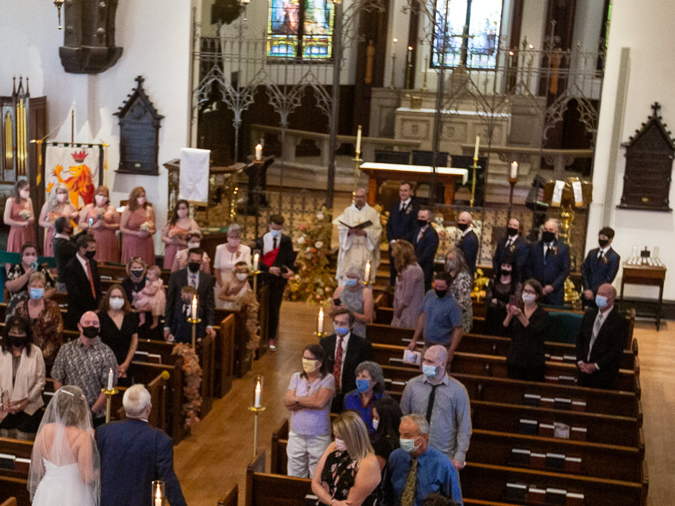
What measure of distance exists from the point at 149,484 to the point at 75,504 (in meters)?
0.40

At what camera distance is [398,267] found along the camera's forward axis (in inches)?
407

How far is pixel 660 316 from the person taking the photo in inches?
601

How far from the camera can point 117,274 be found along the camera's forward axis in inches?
494

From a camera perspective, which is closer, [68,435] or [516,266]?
[68,435]

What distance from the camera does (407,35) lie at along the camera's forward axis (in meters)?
23.1

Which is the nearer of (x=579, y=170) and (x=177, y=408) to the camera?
(x=177, y=408)

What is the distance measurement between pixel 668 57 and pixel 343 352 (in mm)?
8837

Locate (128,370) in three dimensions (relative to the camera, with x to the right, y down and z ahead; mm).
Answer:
(-1630, 912, 9086)

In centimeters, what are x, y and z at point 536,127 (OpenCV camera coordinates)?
(341, -215, 2093)

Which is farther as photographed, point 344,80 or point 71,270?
point 344,80

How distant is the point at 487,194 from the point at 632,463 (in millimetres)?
12597

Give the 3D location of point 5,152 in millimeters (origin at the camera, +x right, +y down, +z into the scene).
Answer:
(-4365, -1326, 15363)

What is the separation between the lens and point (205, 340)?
1037cm

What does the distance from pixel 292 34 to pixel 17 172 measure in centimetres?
607

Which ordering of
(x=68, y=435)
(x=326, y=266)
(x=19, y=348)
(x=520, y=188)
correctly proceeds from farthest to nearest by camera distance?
(x=520, y=188)
(x=326, y=266)
(x=19, y=348)
(x=68, y=435)

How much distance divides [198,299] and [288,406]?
3.04m

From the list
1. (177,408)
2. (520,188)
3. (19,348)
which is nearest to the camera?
(19,348)

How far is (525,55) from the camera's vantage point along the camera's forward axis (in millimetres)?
22622

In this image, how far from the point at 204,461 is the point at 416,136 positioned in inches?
511

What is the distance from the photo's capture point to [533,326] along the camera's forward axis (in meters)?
9.45

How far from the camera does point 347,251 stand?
36.8 ft

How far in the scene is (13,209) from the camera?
12901 millimetres
